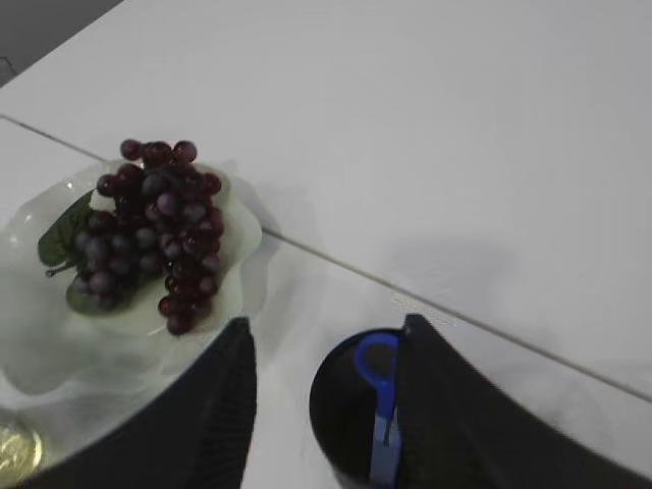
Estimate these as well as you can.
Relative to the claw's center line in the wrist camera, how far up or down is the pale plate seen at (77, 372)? 16.2 centimeters down
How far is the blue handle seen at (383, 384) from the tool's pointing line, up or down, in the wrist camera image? 12.0 centimeters down
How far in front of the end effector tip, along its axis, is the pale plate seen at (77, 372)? About 17.9 centimeters
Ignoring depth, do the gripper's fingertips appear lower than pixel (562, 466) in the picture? Nope
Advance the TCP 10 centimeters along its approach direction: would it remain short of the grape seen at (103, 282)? Yep
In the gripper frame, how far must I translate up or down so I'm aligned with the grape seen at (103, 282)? 13.4 centimeters down
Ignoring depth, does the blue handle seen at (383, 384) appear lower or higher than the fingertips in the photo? Lower
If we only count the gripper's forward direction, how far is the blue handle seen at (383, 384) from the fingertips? About 11.3 centimeters
